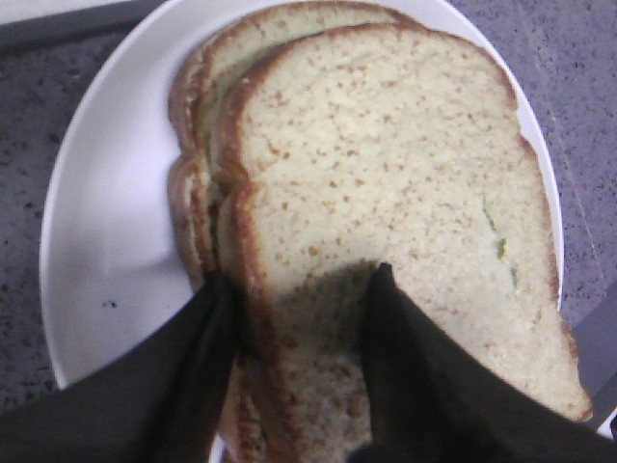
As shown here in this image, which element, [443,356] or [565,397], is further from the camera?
[565,397]

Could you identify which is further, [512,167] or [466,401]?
[512,167]

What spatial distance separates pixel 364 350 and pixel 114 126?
87mm

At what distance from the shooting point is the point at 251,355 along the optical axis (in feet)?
0.402

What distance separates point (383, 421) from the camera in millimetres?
104

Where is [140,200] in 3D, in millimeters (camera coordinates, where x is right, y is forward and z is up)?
(-47, 132, 3)

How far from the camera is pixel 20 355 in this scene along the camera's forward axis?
0.122 metres

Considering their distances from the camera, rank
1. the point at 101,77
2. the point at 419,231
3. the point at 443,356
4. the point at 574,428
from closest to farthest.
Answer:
the point at 574,428, the point at 443,356, the point at 101,77, the point at 419,231

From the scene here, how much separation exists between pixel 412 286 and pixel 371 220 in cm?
2.3

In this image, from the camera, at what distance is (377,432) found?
109 mm

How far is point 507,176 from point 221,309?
0.327ft

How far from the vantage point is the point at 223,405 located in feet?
0.391

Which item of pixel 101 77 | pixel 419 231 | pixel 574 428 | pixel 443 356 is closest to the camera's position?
pixel 574 428

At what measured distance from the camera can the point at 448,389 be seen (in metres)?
0.076

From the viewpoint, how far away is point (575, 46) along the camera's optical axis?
23.9 centimetres

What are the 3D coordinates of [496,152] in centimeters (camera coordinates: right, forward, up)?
(5.9, 15.0, 1.8)

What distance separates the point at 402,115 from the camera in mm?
137

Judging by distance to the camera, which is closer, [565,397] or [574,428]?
[574,428]

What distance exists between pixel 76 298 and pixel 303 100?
7.6 cm

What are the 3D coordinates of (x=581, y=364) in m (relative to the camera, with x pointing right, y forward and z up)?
(0.129, 0.226, -0.073)

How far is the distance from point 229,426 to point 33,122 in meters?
0.096

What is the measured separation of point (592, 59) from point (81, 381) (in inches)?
10.67

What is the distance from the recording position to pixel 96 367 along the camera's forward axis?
4.75 inches
